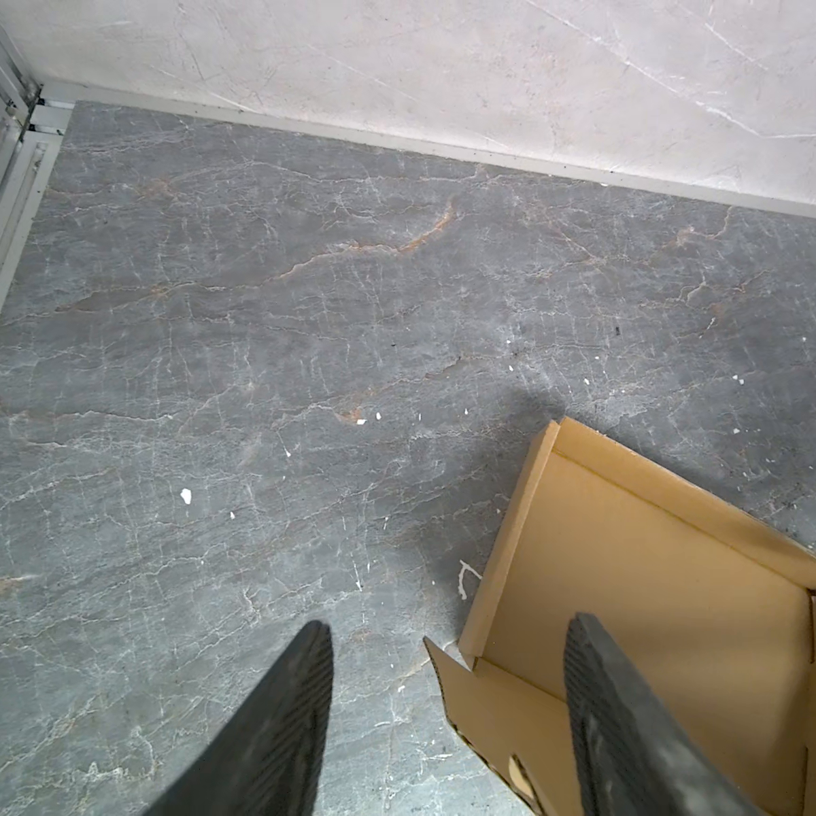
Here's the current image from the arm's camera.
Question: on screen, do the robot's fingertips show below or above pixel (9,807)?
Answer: above

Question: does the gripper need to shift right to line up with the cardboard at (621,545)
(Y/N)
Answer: Y

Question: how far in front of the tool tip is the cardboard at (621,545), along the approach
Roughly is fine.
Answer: ~8in

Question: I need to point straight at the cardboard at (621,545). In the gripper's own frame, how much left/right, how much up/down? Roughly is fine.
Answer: right: 6in; down: 7in

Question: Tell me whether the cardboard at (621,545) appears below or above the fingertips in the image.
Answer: above

